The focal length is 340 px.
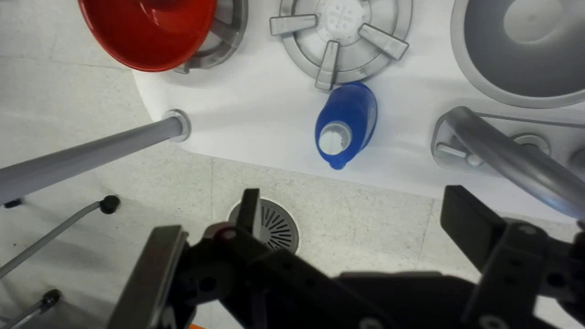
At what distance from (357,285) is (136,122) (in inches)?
42.05

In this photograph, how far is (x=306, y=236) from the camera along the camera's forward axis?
37.82 inches

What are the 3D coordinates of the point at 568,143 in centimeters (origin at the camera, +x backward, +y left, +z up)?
(-29.4, -24.0, 1.9)

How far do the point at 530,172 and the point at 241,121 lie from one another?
0.320 meters

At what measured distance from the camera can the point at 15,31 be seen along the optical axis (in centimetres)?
108.1

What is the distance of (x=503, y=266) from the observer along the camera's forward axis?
9.0 centimetres

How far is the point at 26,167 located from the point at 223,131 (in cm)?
21.4

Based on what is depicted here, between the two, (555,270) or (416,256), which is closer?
(555,270)

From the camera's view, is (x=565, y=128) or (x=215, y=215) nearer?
(x=565, y=128)

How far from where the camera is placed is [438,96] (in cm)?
34.5

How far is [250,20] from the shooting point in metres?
0.385

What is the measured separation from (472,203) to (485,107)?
0.780ft

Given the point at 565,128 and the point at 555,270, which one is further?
the point at 565,128

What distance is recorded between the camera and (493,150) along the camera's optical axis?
19.3 cm

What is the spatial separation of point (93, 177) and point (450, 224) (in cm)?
127.2

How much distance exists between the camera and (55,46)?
3.396 ft

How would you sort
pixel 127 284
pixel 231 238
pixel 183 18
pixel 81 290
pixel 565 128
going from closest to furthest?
pixel 127 284 → pixel 231 238 → pixel 565 128 → pixel 183 18 → pixel 81 290

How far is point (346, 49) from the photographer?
0.357 meters

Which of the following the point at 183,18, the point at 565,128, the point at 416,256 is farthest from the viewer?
the point at 416,256

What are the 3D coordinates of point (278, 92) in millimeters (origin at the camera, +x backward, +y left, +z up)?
(-401, 18, 87)

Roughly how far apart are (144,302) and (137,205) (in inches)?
46.64

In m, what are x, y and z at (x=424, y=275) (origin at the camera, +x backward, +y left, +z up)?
(-0.097, -0.038, -0.032)

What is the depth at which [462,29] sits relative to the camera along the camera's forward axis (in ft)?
0.991
